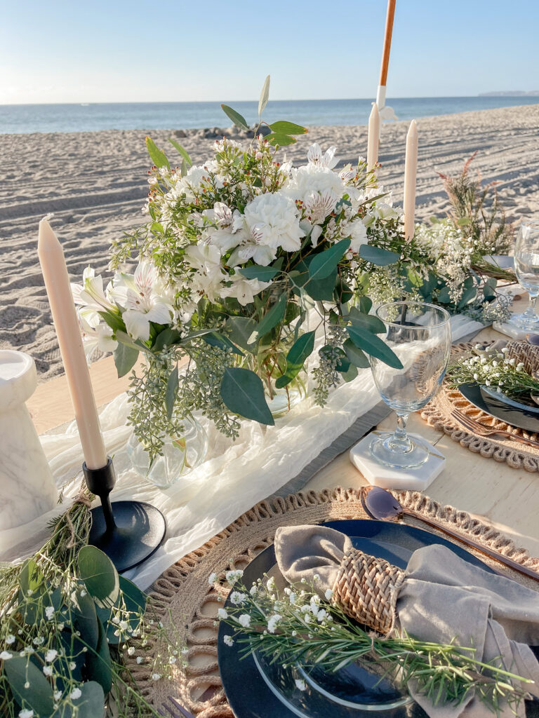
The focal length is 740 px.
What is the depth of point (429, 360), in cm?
67.4
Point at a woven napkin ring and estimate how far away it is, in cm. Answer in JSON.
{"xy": [368, 590], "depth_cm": 52.0}
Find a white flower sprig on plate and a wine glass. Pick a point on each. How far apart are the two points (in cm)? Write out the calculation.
White flower sprig on plate: at (349, 644), depth ≈ 49.6 cm
Wine glass: at (415, 375), depth ≈ 67.4 cm
Gap in the image plane ≈ 19.3 cm
Depth gap = 67.4 − 49.6 = 17.8 cm
Straight-line distance = √(gap in the image plane² + depth gap²) = √(19.3² + 17.8²) = 26.3 cm
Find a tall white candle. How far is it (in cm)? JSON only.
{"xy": [69, 346], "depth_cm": 56.0}
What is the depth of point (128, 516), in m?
0.693
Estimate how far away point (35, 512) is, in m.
0.669
